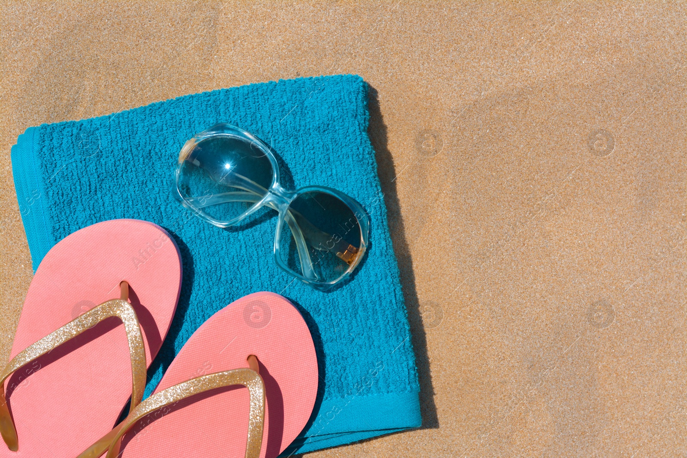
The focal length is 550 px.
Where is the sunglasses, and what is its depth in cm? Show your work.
Pixel: (256, 186)
Endpoints: (183, 147), (360, 260)
Apparent span = √((360 - 183)² + (260 - 147)²) = 210 px
Real span ≈ 14.2 cm
Depth = focal length · real span / apparent span = 550 · 14.2 / 210 = 37.2 cm
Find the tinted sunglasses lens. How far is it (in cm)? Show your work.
Pixel: (225, 176)
Endpoints: (178, 190), (271, 162)
Apparent span = √((271 - 178)² + (190 - 162)²) = 97 px
Real span ≈ 6.5 cm
Depth = focal length · real span / apparent span = 550 · 6.5 / 97 = 36.9 cm
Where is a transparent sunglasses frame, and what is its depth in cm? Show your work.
Pixel: (269, 201)
Endpoints: (183, 147), (359, 263)
Apparent span = √((359 - 183)² + (263 - 147)²) = 211 px
Real span ≈ 14.2 cm
Depth = focal length · real span / apparent span = 550 · 14.2 / 211 = 37.0 cm
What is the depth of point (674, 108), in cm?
39.5
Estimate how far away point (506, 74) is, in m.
0.40
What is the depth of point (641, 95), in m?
0.40
